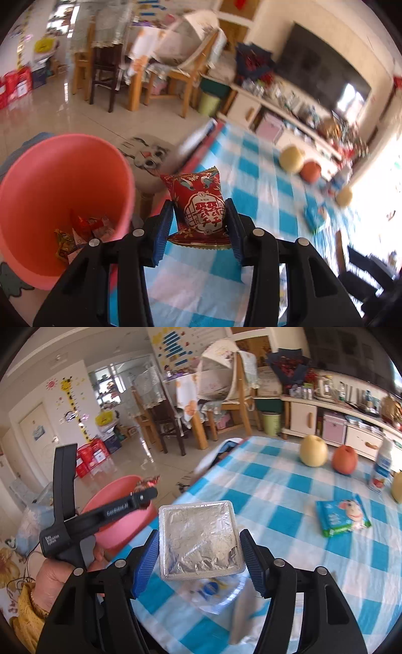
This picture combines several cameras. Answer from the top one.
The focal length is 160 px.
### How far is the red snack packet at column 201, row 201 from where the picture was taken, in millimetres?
107

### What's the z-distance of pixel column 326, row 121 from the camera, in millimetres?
1273

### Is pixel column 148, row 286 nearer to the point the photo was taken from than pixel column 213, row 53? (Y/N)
Y

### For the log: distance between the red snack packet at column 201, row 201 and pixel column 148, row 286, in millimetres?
122

